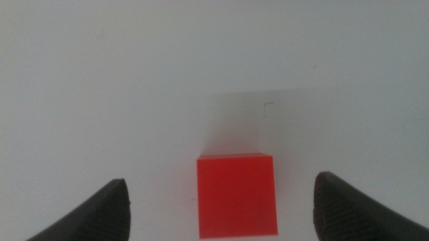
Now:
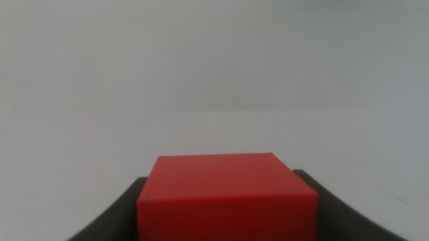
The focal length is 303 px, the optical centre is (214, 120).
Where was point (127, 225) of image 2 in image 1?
on the gripper
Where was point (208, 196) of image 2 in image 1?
moved
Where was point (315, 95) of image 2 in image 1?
out of view
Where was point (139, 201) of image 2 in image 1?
on the gripper
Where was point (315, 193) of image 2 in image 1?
on the gripper
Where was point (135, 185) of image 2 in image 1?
on the gripper
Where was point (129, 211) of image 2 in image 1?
on the gripper
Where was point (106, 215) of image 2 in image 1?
on the gripper
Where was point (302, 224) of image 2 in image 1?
on the gripper
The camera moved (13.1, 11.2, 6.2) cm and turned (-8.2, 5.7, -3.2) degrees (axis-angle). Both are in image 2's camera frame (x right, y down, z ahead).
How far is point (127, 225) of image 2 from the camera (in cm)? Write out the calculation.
In image 1: it moves with the camera, so can't triangulate
Depth ~ 8.6 cm
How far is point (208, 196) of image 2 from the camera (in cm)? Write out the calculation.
In image 1: it moved, so can't triangulate
Depth ~ 9.5 cm
